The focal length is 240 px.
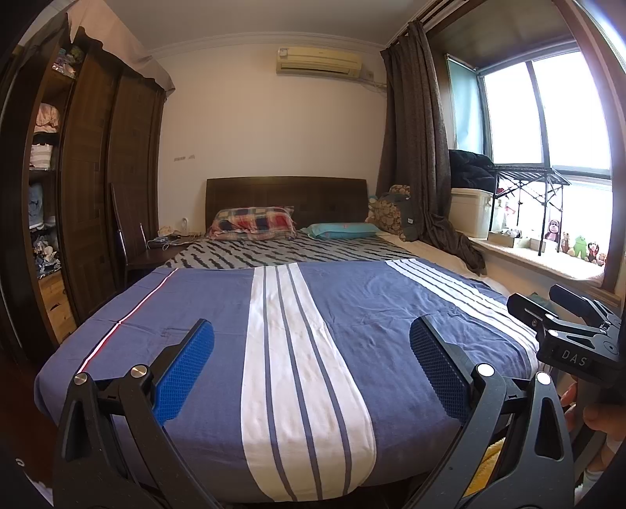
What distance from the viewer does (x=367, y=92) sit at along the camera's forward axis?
77.71 inches

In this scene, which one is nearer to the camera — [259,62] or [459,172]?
[459,172]

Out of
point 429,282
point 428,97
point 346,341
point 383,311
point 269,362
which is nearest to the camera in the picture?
point 269,362

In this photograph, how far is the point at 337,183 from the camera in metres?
2.114

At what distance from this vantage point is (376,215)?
2.055 metres

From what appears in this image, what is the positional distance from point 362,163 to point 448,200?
953 mm

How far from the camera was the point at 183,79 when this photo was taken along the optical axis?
1658 mm

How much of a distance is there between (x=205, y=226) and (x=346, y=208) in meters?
1.265

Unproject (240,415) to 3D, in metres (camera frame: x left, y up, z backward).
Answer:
(0.114, -0.253, -0.301)

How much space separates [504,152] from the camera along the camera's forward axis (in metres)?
1.442

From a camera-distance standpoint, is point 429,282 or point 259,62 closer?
point 429,282

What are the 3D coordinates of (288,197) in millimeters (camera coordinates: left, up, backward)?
(216, 475, -2049)

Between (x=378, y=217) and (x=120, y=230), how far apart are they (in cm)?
204.0

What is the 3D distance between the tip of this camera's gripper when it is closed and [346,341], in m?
0.426

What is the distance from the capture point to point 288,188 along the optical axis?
204.4 cm

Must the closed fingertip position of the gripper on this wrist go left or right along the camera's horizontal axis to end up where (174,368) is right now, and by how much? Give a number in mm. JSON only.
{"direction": "left", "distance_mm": 52}

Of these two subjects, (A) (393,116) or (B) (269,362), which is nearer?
(B) (269,362)

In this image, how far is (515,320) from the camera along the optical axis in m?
0.515

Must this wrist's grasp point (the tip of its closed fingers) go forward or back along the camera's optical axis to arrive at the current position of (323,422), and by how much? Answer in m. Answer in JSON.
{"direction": "forward", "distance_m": 0.169}

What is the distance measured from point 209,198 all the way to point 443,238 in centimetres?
186.9

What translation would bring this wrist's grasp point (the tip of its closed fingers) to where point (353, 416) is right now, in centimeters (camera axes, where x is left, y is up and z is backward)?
(-6.1, -21.8, -17.6)

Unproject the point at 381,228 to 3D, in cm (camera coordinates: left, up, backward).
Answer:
(-57.8, 21.1, -200.3)

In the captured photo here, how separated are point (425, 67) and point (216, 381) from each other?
2104 millimetres

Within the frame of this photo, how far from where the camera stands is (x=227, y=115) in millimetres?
1851

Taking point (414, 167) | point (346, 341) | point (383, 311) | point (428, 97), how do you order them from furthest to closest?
1. point (414, 167)
2. point (428, 97)
3. point (383, 311)
4. point (346, 341)

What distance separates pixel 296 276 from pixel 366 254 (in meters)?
0.568

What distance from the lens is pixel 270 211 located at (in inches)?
69.79
